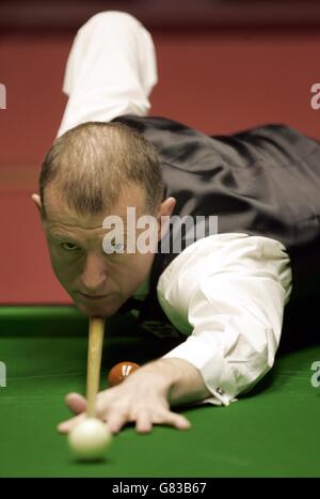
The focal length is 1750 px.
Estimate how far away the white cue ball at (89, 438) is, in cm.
345.3
